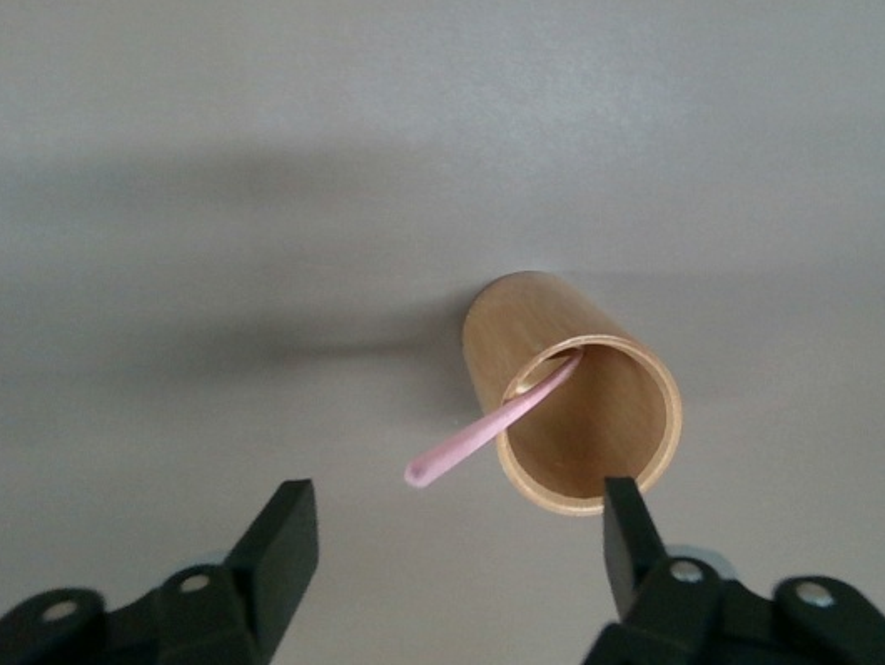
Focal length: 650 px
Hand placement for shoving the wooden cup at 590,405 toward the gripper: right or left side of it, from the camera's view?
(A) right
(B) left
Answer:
A
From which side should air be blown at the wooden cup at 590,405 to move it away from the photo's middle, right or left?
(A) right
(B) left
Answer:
B
